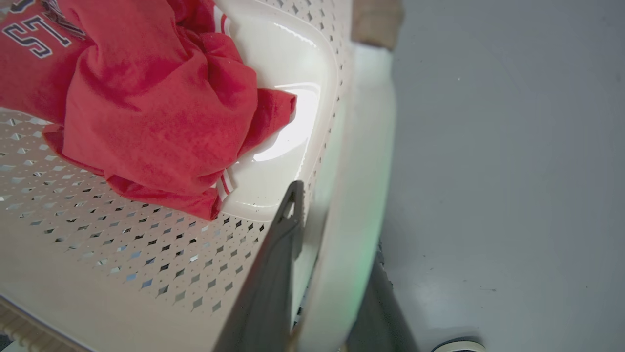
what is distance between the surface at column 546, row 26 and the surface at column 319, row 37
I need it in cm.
41.4 cm
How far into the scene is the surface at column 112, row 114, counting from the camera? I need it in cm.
15.8 cm
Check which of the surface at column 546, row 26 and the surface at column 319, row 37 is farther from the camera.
The surface at column 546, row 26
